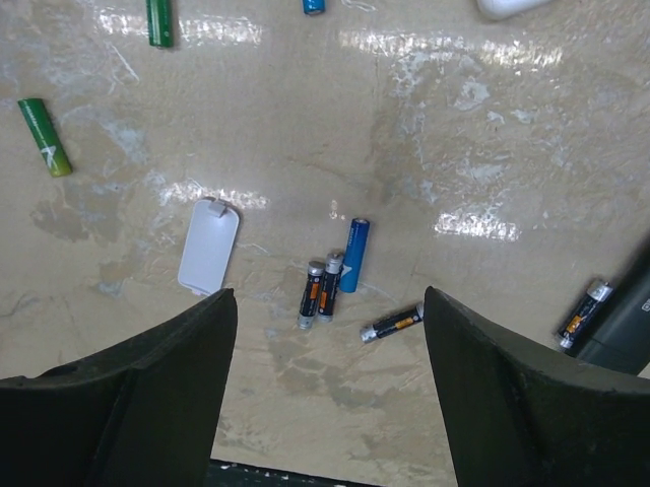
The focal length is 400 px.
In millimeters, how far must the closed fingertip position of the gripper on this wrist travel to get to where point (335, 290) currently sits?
84

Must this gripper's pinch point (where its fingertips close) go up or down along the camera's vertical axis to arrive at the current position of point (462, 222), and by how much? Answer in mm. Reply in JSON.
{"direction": "up", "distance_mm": 33}

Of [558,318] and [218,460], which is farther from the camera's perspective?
[218,460]

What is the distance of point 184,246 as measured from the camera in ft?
0.796

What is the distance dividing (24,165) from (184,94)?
0.114 meters

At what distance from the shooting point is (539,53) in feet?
0.601

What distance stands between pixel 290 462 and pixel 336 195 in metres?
0.208

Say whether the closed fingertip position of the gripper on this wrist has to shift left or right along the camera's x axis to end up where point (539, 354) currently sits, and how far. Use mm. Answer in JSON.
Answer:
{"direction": "right", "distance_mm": 46}

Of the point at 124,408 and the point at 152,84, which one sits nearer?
the point at 124,408

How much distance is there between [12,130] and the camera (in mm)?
229

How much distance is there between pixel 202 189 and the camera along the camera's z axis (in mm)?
228

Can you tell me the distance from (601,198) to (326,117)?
14.7cm

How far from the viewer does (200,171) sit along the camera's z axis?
22.5 cm

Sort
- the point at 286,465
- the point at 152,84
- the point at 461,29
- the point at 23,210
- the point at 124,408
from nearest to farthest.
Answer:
the point at 124,408
the point at 461,29
the point at 152,84
the point at 23,210
the point at 286,465

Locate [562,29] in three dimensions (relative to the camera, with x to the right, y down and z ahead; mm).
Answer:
(104, -100, 179)

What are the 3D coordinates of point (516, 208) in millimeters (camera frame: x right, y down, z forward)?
(97, -22, 210)

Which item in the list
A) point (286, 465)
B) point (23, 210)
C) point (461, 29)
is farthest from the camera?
point (286, 465)

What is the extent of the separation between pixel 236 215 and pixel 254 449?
184 mm

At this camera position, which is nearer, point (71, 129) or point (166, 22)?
point (166, 22)

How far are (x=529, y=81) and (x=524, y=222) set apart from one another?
0.070 metres

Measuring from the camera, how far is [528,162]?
20.1cm

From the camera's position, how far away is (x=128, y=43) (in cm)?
20.4

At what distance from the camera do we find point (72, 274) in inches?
10.27

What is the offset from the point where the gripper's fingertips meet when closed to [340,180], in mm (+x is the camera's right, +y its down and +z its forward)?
(6, -56, 67)

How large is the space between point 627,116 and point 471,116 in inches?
2.84

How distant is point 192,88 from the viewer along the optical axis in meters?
0.209

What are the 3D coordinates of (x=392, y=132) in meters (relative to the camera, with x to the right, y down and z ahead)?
(0.030, -0.060, 0.204)
